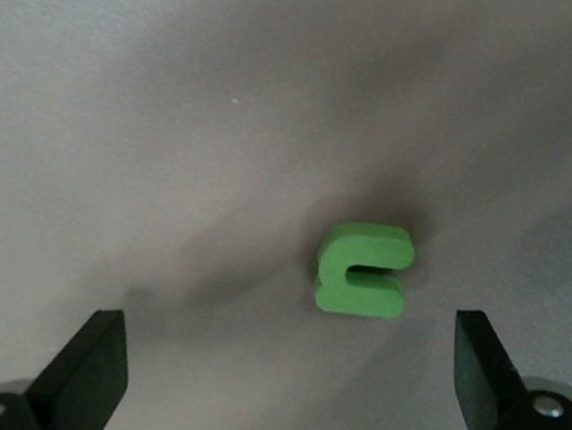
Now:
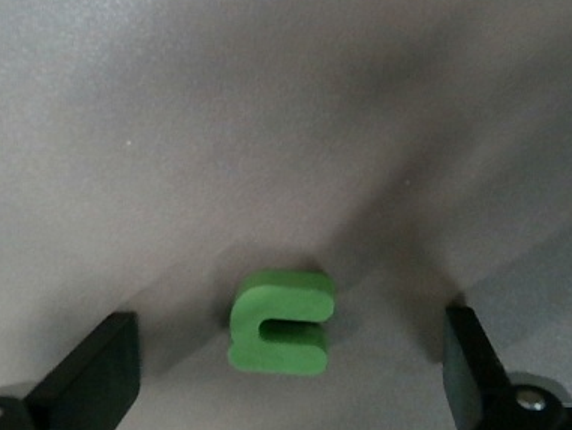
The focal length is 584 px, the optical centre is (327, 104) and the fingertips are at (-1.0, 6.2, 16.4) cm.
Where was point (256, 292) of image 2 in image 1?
[344, 241]
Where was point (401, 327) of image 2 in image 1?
[471, 276]
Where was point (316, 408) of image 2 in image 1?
[391, 348]
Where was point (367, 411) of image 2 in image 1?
[435, 353]
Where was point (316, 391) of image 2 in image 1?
[392, 332]
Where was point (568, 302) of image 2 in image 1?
out of view
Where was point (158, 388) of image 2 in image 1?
[243, 328]
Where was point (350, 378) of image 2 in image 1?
[424, 320]
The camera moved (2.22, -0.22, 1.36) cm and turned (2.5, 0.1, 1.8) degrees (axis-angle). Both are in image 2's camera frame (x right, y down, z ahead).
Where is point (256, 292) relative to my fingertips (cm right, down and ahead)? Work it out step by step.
In image 1: (344, 241)
Lens distortion: small
Corrected for the turn = (344, 241) rotated by (-2.5, -0.1, -1.8) degrees = (348, 268)
Shift in x = 348 − 256 = 92 px
Pixels from centre = 348 − 327 = 21 px
Depth = (focal length × move right − pixels from centre × move ahead) ÷ shift = (584 × 2.22 − 21 × 1.36) ÷ 92 = (1296.48 − 28.56) ÷ 92 = 1267.92 ÷ 92 = 13.8 cm
Right of the camera = (x − centre x) × depth ÷ focal length = (256 − 327) × 13.8 ÷ 584 = -1.7 cm
Down from the camera = (y − centre y) × depth ÷ focal length = (292 − 104) × 13.8 ÷ 584 = 4.4 cm
Offset = (right, down, depth) − fingertips = (-1.7, 4.4, 13.8) − (-1.0, 6.2, 16.4) = (-0.7, -1.8, -2.6) cm
Would closing now pinch that exact spot? no
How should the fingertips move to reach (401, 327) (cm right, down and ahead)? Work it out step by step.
In image 1: (471, 276)
Lens distortion: small
Corrected for the turn = (471, 276) rotated by (-2.5, -0.1, -1.8) degrees = (478, 299)
Shift in x = 478 − 401 = 77 px
Pixels from centre = 478 − 327 = 151 px
Depth = (focal length × move right − pixels from centre × move ahead) ÷ shift = (584 × 2.22 − 151 × 1.36) ÷ 77 = (1296.48 − 205.36) ÷ 77 = 1091.12 ÷ 77 = 14.2 cm
Right of the camera = (x − centre x) × depth ÷ focal length = (401 − 327) × 14.2 ÷ 584 = 1.8 cm
Down from the camera = (y − centre y) × depth ÷ focal length = (327 − 104) × 14.2 ÷ 584 = 5.4 cm
Offset = (right, down, depth) − fingertips = (1.8, 5.4, 14.2) − (-1.0, 6.2, 16.4) = (2.8, -0.8, -2.2) cm
Would closing now pinch that exact spot? maybe
